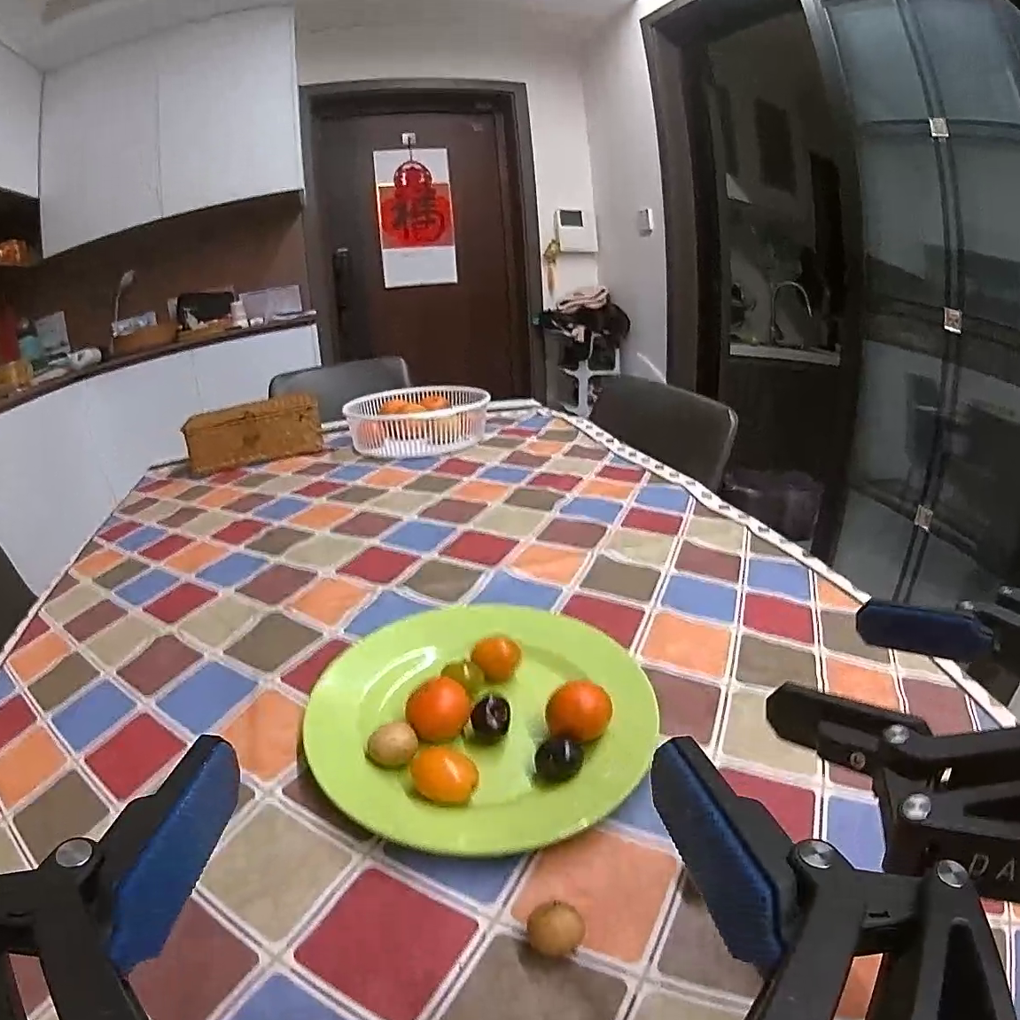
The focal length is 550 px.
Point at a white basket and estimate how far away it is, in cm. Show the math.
Location: (458, 426)
Edge pixels: (349, 428), (486, 414)
Size in the image = sqrt((486 - 349)^2 + (428 - 414)^2) = 138 px
Real size ≈ 23.3 cm
Depth = focal length * real size / size in the image = 550 * 23.3 / 138 = 92.9 cm
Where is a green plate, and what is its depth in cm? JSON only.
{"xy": [512, 814], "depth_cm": 26.6}
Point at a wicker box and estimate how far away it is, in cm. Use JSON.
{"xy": [266, 430], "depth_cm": 91.3}
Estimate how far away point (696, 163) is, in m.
1.372
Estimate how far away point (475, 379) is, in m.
2.438
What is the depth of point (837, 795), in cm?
25.1
